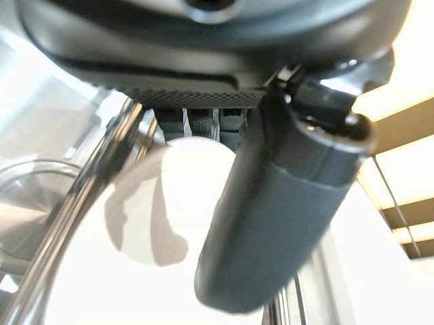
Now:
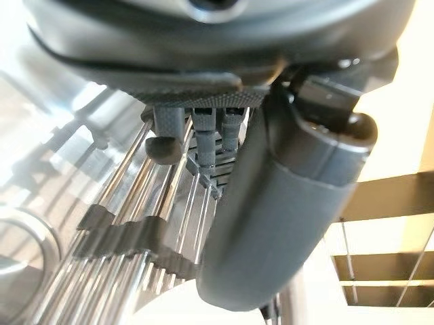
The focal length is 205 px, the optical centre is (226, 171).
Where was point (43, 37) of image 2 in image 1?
on the gripper
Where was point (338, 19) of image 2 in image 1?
on the gripper
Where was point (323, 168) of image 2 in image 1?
on the gripper
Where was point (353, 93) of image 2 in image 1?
on the gripper
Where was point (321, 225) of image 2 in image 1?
on the gripper
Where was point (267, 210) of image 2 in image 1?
on the gripper
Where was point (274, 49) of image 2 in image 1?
on the gripper
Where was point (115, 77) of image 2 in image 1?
on the gripper
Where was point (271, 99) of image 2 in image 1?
on the gripper
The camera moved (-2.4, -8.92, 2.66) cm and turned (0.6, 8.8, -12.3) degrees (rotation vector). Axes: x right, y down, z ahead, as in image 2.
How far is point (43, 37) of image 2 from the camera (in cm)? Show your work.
Match in image 1: it moves with the camera, so can't triangulate
Estimated depth ≈ 4.2 cm
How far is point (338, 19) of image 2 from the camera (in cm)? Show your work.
Match in image 1: it moves with the camera, so can't triangulate
Estimated depth ≈ 3.8 cm
